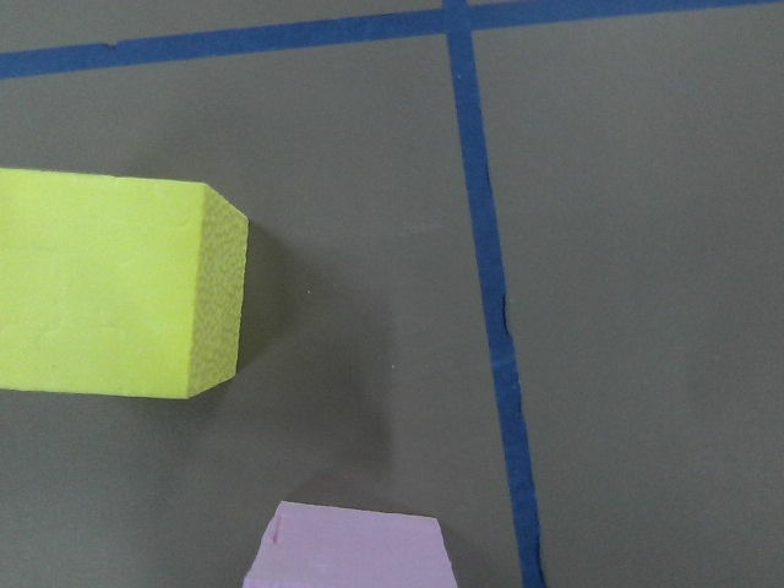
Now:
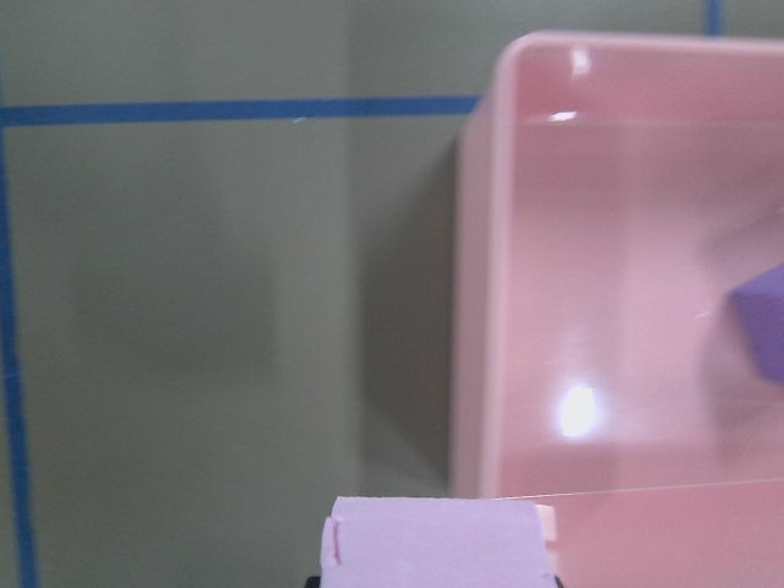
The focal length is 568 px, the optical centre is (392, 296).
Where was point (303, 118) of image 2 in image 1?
out of view
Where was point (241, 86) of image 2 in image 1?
out of view
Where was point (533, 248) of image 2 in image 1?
out of view
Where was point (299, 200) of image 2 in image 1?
out of view
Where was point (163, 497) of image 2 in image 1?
out of view
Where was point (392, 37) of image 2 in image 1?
out of view
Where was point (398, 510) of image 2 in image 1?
moved
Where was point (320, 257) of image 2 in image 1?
out of view
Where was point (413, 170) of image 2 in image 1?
out of view
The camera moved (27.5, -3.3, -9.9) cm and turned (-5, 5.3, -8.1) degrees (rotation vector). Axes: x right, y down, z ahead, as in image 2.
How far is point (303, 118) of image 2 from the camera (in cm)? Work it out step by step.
Match in image 1: out of view, so can't triangulate
Depth by eye ≈ 33.6 cm
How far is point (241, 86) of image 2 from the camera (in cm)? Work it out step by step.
Match in image 1: out of view, so can't triangulate
Depth by eye ≈ 33.2 cm
